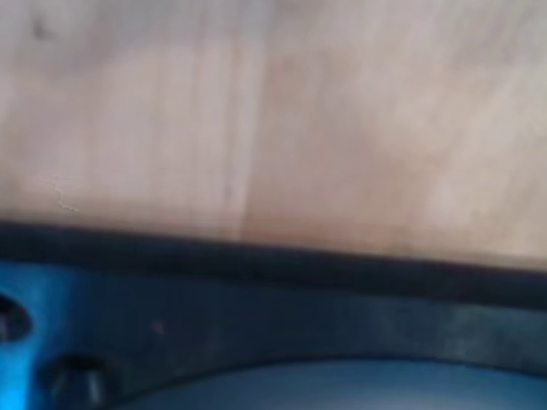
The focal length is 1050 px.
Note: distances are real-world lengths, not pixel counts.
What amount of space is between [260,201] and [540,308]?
0.124 feet

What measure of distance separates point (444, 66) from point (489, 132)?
0.011m

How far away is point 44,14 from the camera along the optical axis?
0.107m

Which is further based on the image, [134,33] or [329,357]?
[329,357]

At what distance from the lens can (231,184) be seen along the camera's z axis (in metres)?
0.126

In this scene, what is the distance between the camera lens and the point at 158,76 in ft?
0.372

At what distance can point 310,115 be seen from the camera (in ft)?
0.385

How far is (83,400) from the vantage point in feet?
0.485

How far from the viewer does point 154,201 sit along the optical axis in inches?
5.05

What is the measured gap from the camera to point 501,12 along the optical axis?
10.7 cm

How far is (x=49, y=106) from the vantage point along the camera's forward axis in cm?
11.7

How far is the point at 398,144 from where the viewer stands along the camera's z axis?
0.397 ft

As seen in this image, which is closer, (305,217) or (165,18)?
(165,18)

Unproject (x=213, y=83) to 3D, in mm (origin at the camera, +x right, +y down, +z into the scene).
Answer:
(-6, -13, 114)

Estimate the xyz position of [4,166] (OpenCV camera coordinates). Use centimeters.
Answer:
(-3.2, -0.4, 12.4)

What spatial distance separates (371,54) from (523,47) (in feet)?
0.050

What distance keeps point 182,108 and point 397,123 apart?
0.079 ft

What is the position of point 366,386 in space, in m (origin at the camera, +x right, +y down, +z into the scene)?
(0.011, 0.023, 0.135)
